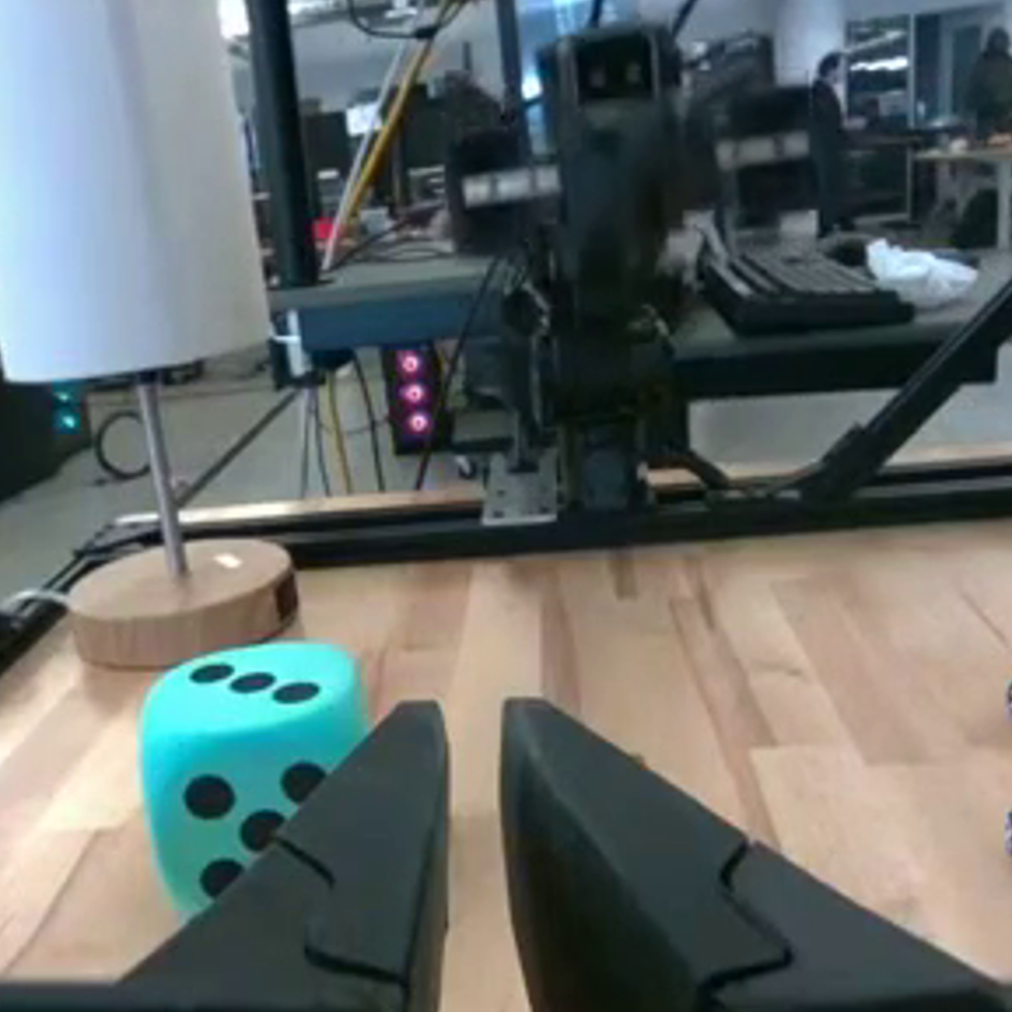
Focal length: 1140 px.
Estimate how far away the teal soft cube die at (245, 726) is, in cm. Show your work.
Real span ≈ 9.1 cm
Edges: (151, 830), (319, 646)
Span in pixels = √((319 − 151)² + (830 − 646)²) = 249 px
Depth = focal length × real span / span in pixels = 1140 × 9.1 / 249 = 41.7 cm
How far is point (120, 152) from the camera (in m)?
0.525
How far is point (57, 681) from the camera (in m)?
0.646
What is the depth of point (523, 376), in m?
0.741
